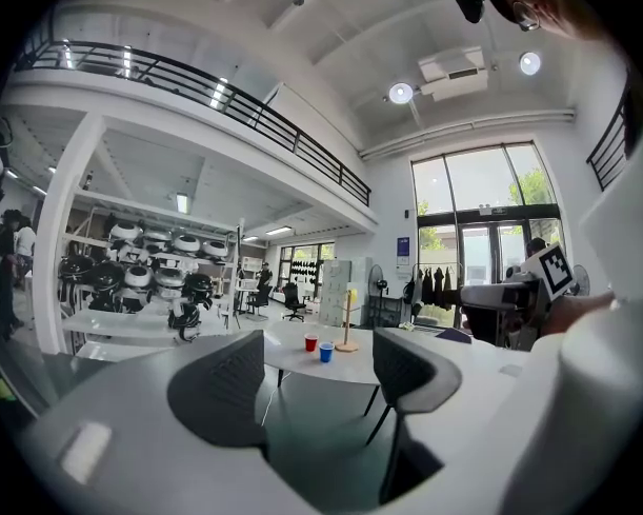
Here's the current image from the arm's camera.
Out of the spot at (334, 395) and the spot at (413, 205), the one further from the camera is the spot at (413, 205).
The estimated depth of the spot at (276, 265) from the camera is 5.8 m.
Weighing the spot at (295, 131) against the spot at (364, 333) for camera distance, the nearer is the spot at (364, 333).
